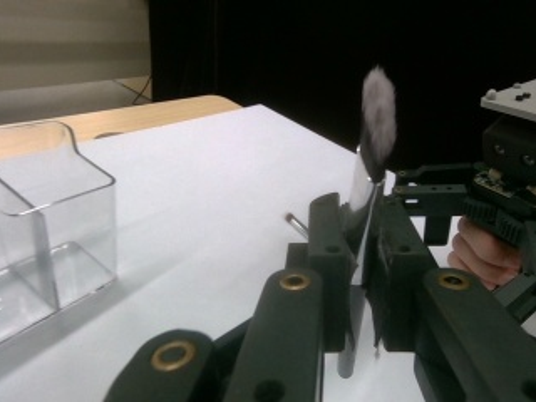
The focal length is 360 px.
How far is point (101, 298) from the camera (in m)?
0.25
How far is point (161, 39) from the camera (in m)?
1.24
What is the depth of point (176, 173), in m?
0.39
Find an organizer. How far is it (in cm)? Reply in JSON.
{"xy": [37, 191], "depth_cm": 23.5}
